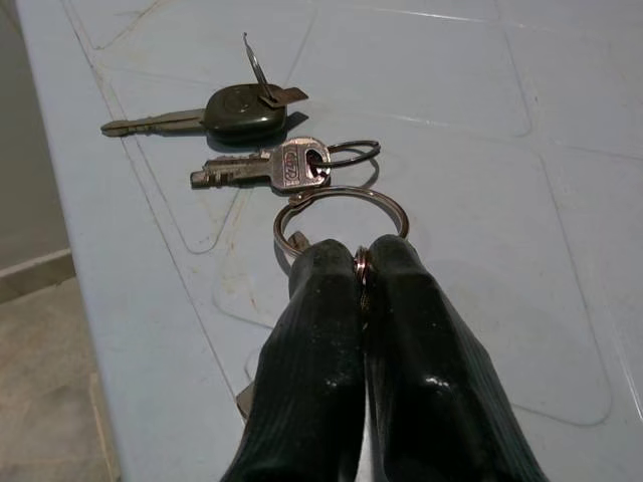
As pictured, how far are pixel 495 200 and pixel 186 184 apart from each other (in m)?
0.108

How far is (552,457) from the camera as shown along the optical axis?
0.300 ft

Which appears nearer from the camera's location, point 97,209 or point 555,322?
point 555,322

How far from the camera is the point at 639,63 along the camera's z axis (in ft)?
0.636

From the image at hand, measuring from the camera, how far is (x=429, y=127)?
16.1 centimetres

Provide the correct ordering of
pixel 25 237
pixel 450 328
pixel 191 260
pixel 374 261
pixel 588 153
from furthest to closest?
1. pixel 25 237
2. pixel 588 153
3. pixel 191 260
4. pixel 374 261
5. pixel 450 328

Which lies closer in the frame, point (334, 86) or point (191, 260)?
point (191, 260)

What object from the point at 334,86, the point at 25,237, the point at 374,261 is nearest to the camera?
the point at 374,261

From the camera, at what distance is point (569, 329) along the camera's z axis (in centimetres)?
11.2

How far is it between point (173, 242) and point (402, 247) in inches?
2.87

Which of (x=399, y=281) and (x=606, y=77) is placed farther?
(x=606, y=77)

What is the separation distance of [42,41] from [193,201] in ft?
0.517

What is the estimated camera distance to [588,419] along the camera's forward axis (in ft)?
0.319

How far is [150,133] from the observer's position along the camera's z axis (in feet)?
0.530

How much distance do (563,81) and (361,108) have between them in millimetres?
95

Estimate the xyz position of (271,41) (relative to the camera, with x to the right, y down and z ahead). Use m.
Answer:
(-0.025, -0.102, 0.213)

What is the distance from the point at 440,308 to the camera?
0.225 ft

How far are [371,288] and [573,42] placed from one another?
20.4 cm

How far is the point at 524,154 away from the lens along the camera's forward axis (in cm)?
15.2

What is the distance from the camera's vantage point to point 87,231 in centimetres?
13.1

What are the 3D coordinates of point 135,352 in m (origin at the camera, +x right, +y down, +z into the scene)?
(-0.049, 0.031, 0.107)

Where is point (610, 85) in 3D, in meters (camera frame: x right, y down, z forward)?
(0.129, -0.067, 0.180)
